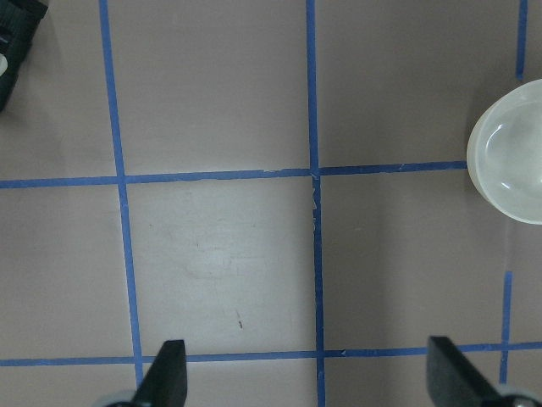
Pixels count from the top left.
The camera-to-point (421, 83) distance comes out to 0.461 m.
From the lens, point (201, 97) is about 0.468 m away.
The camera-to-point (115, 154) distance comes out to 0.480 m.
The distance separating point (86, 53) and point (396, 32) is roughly 0.363 m.
